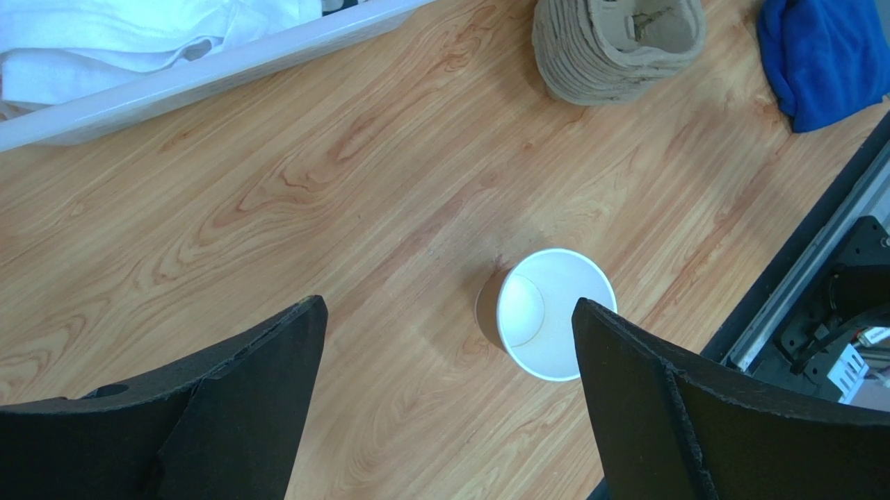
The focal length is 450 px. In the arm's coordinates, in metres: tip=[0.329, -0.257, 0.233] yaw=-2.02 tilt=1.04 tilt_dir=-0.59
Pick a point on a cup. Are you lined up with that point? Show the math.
Cup: pixel (526, 299)
Spot straight below the gripper: (385, 316)
Offset right in the picture ≈ 0.119 m
Offset up in the picture ≈ 0.016 m
Picture right, in the arm's axes = (cos(yaw), sin(yaw)) = (cos(-2.02), sin(-2.02)) = (-0.434, -0.901)
Picture up, in the arm's axes = (-sin(yaw), cos(yaw)) = (0.901, -0.434)
Move = offset right · picture right + offset up · picture up = 0.119 · (-0.434, -0.901) + 0.016 · (0.901, -0.434) = (-0.037, -0.114) m
New position = tip + move = (0.329, -0.257) + (-0.037, -0.114) = (0.292, -0.371) m
Length of the move = √((-0.037)² + (-0.114)²) = 0.120 m
Lined up (within 0.02 m)? 0.120 ≥ 0.02, so no
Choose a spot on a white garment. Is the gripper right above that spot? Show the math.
White garment: pixel (81, 46)
Spot straight below the gripper: (385, 316)
Offset right in the picture ≈ -0.184 m
Offset up in the picture ≈ 0.147 m
Picture right, in the arm's axes = (cos(yaw), sin(yaw)) = (cos(-2.02), sin(-2.02)) = (-0.434, -0.901)
Picture up, in the arm's axes = (-sin(yaw), cos(yaw)) = (0.901, -0.434)
Move = offset right · picture right + offset up · picture up = -0.184 · (-0.434, -0.901) + 0.147 · (0.901, -0.434) = (0.212, 0.102) m
New position = tip + move = (0.329, -0.257) + (0.212, 0.102) = (0.541, -0.155) m
Length of the move = √(0.212² + 0.102²) = 0.235 m
Lined up (within 0.02 m)? 0.235 ≥ 0.02, so no
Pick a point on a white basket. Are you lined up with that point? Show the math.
White basket: pixel (72, 122)
Spot straight below the gripper: (385, 316)
Offset right in the picture ≈ -0.173 m
Offset up in the picture ≈ 0.094 m
Picture right, in the arm's axes = (cos(yaw), sin(yaw)) = (cos(-2.02), sin(-2.02)) = (-0.434, -0.901)
Picture up, in the arm's axes = (-sin(yaw), cos(yaw)) = (0.901, -0.434)
Move = offset right · picture right + offset up · picture up = -0.173 · (-0.434, -0.901) + 0.094 · (0.901, -0.434) = (0.160, 0.115) m
New position = tip + move = (0.329, -0.257) + (0.160, 0.115) = (0.489, -0.142) m
Length of the move = √(0.160² + 0.115²) = 0.197 m
Lined up (within 0.02 m)? 0.197 ≥ 0.02, so no
